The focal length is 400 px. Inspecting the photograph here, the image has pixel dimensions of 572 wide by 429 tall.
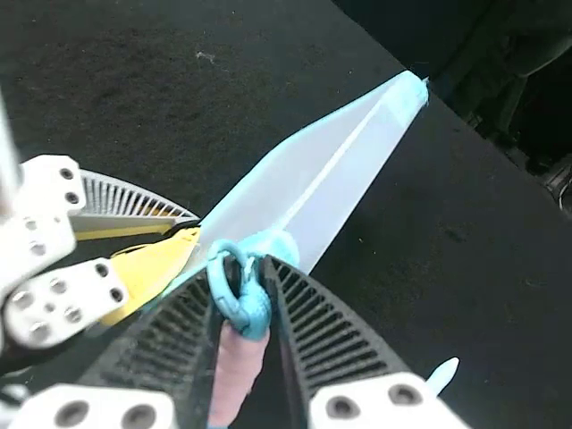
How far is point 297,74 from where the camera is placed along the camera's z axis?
0.41 meters

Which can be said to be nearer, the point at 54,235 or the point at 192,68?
the point at 54,235

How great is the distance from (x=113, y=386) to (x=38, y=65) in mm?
350

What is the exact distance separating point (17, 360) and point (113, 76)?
0.944 ft

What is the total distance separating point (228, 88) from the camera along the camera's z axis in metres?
0.38

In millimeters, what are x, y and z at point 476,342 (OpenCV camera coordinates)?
(138, 97, 306)

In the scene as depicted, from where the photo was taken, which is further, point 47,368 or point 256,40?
point 256,40

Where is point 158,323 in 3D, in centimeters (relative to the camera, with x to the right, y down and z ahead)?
(-3.1, 2.5, 9.3)

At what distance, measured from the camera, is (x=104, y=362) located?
0.272ft

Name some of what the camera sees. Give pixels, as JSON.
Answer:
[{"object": "blue zipper pull ring", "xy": [238, 299]}, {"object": "pouch", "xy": [331, 179]}]

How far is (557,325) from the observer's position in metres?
0.33

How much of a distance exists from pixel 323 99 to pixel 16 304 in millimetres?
335

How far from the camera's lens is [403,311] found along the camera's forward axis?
304mm

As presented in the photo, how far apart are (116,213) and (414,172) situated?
0.924 feet

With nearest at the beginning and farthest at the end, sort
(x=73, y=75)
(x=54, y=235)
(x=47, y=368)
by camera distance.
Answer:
(x=54, y=235) < (x=47, y=368) < (x=73, y=75)

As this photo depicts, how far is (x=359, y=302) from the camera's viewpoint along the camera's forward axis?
11.72 inches

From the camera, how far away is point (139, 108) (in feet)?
1.11

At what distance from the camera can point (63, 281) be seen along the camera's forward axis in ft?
0.46
